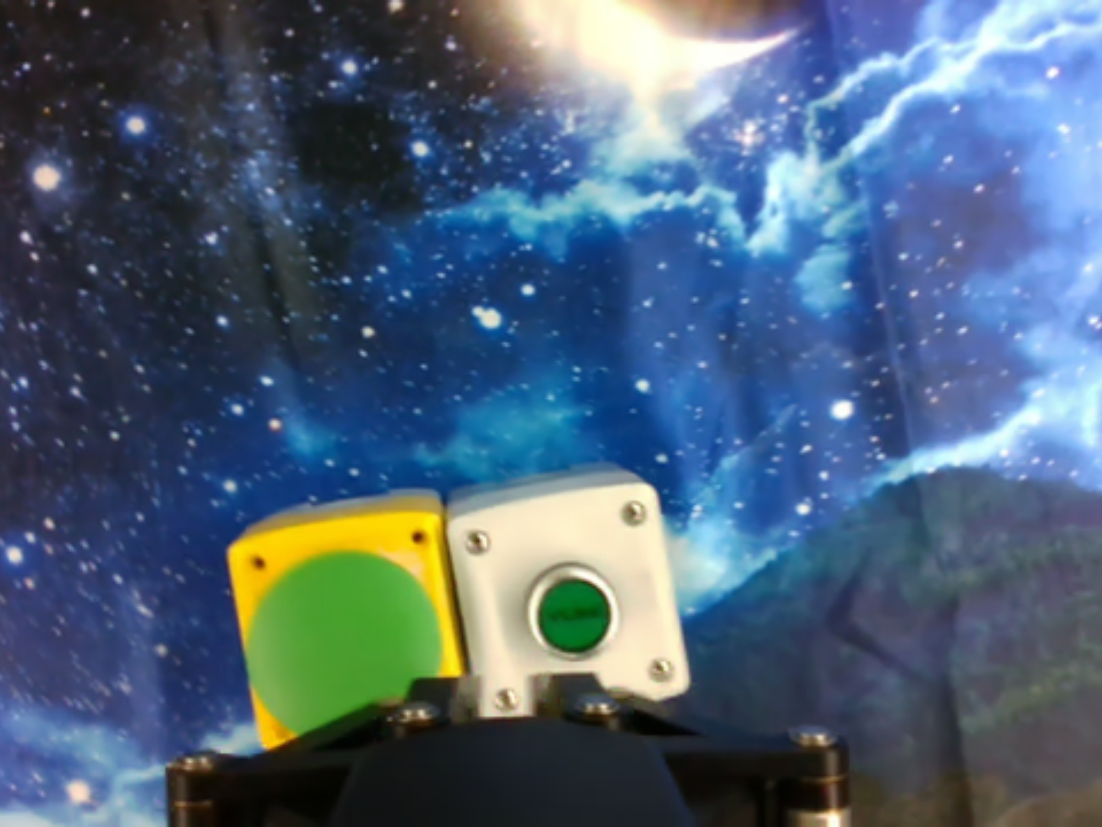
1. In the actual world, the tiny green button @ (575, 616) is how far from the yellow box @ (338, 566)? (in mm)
Around 76mm, point to point.
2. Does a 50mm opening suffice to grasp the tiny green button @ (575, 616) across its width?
yes
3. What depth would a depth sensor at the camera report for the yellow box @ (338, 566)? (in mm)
Looks like 321mm.
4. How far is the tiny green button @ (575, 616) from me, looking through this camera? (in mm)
About 331mm.
